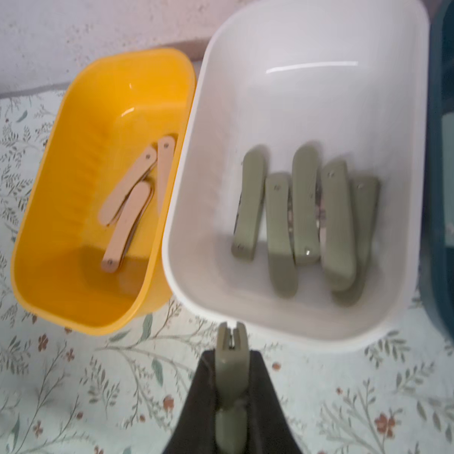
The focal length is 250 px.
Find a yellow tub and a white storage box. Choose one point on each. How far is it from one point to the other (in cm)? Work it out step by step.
Yellow tub: pixel (126, 101), depth ≈ 31.3 cm
White storage box: pixel (313, 70), depth ≈ 25.1 cm
Offset in the image plane ≈ 21.0 cm
Depth offset = 31.3 − 25.1 = 6.2 cm
Straight-line distance = √(offset in the image plane² + depth offset²) = √(21.0² + 6.2²) = 21.9 cm
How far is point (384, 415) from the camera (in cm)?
18.0
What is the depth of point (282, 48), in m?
0.243
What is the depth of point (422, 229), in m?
0.148
